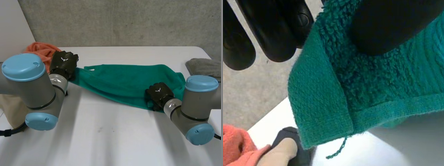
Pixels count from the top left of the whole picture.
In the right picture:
The image puts the surface at column 267, row 134 at a depth of 543 mm.
The distance from the camera to the surface at column 282, row 127 comes out to 528 mm.
From the viewpoint of this photo, the surface at column 261, row 122 is 631 mm away.
The surface at column 277, row 157 is at a depth of 296 mm.
From where the picture was taken, the surface at column 228, row 94 is about 612 mm away.
